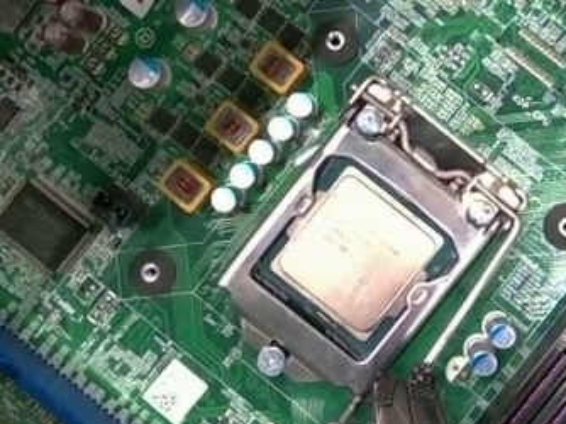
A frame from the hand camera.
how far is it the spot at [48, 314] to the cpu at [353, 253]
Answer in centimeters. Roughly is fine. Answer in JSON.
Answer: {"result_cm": 8}
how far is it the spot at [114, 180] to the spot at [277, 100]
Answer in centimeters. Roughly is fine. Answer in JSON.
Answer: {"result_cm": 5}
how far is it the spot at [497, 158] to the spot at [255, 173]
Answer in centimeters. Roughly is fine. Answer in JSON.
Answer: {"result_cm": 6}
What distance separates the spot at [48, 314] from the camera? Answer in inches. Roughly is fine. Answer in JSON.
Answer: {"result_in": 7}
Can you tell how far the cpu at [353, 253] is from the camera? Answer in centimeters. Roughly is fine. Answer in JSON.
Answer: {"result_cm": 17}
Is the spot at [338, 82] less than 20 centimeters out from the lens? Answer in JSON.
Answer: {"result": true}
